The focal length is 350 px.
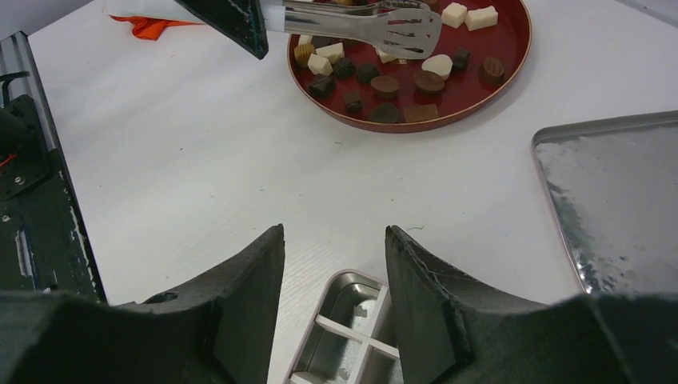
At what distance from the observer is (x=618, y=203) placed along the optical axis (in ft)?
1.042

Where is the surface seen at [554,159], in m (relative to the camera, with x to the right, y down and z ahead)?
(0.221, -0.034, 0.349)

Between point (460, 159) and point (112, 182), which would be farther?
point (112, 182)

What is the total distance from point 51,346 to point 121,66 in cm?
64.7

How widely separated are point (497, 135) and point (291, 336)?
29.7 cm

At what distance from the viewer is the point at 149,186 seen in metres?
0.428

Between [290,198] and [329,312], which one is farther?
[290,198]

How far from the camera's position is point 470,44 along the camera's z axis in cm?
43.5

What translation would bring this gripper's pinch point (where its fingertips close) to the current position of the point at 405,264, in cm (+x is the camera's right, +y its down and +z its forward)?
(2.2, 0.4, -4.8)

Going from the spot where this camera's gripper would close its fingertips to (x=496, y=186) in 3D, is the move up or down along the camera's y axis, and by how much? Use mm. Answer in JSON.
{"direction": "up", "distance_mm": 23}

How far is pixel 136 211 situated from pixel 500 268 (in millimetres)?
406

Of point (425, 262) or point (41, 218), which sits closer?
point (425, 262)

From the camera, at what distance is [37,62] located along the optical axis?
23.63 inches

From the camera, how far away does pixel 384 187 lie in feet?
1.212

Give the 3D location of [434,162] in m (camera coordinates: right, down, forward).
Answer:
(0.105, -0.034, 0.373)

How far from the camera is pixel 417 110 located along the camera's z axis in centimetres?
38.3

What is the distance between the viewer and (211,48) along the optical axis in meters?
0.530

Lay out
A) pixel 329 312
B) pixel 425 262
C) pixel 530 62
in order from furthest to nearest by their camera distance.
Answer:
pixel 530 62
pixel 329 312
pixel 425 262

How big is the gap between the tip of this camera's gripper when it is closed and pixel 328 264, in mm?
200

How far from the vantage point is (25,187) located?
450 millimetres

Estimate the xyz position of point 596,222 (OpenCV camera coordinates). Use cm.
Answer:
(23.7, 2.6, 31.4)

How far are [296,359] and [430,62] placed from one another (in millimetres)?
347

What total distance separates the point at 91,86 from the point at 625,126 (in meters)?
0.717

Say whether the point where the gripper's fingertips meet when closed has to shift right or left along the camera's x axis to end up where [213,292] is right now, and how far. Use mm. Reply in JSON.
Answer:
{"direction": "left", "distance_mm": 26}

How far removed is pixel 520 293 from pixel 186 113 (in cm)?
45.2

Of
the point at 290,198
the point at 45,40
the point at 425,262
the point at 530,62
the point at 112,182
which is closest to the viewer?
the point at 425,262

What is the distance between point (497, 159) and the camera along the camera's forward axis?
1.185 feet
